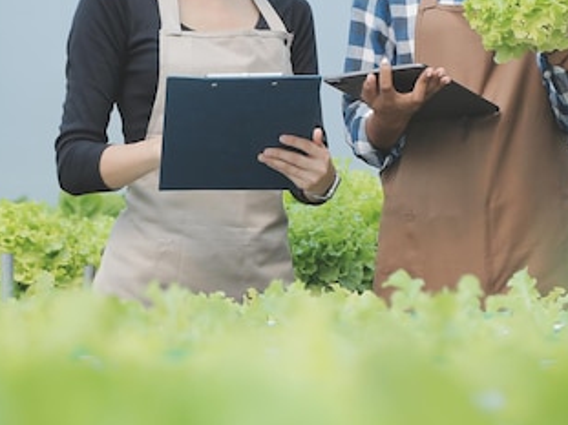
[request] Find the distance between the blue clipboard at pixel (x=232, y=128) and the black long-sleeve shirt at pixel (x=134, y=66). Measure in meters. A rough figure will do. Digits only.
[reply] 0.4
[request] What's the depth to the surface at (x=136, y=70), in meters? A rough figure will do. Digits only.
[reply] 4.7
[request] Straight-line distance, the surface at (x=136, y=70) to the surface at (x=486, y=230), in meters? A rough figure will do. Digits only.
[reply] 0.8
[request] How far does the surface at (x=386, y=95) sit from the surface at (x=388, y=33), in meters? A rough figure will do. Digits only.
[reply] 0.4
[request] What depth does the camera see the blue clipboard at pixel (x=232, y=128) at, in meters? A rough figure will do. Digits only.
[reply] 4.4
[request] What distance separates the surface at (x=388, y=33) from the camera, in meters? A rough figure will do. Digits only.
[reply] 4.6
